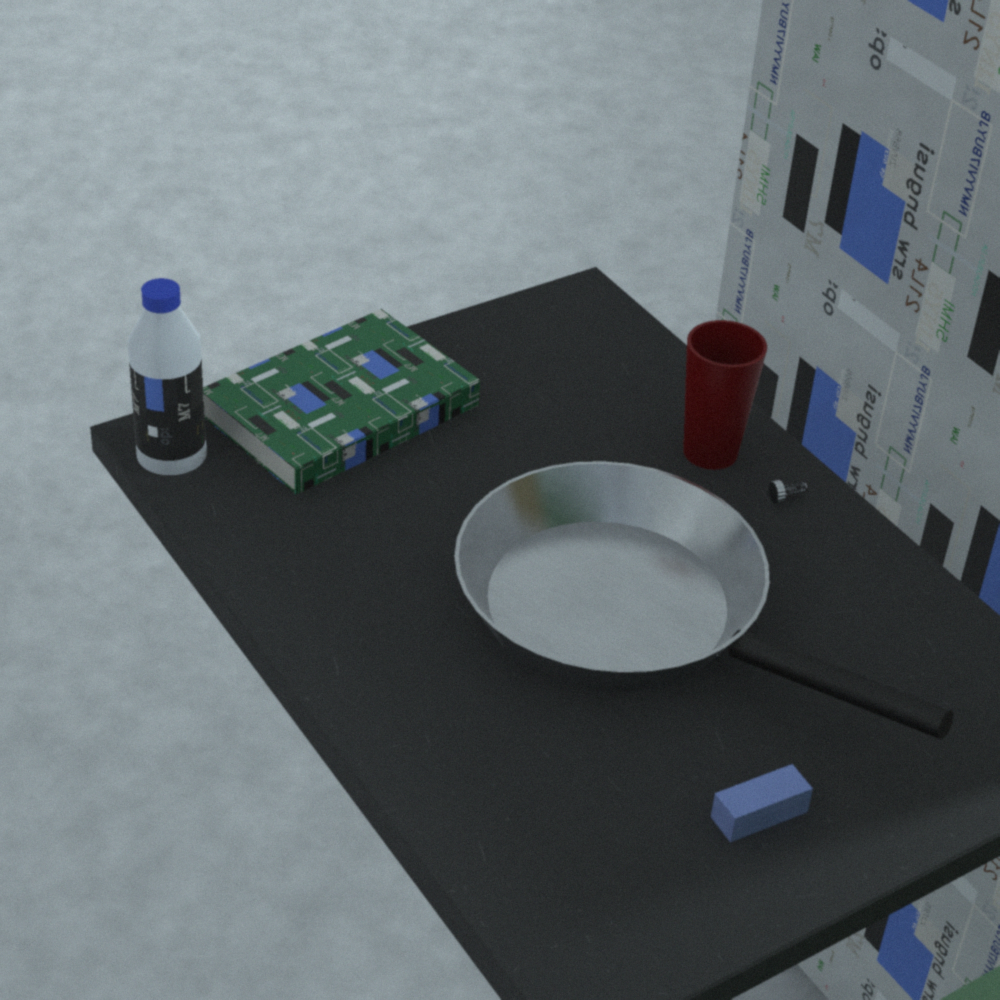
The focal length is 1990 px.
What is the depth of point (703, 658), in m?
1.438
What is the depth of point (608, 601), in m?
1.539
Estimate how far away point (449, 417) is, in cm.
171.0
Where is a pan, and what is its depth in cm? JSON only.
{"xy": [637, 586], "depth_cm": 155.4}
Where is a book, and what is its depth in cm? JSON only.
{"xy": [339, 399], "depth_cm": 168.1}
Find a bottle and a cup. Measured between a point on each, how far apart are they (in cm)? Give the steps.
Bottle: pixel (166, 383), depth ≈ 157.5 cm
Cup: pixel (720, 390), depth ≈ 161.5 cm
Offset in the image plane ≈ 44.3 cm
Depth offset = 161.5 - 157.5 = 4.0 cm
Total distance = √(offset in the image plane² + depth offset²) = √(44.3² + 4.0²) = 44.5 cm
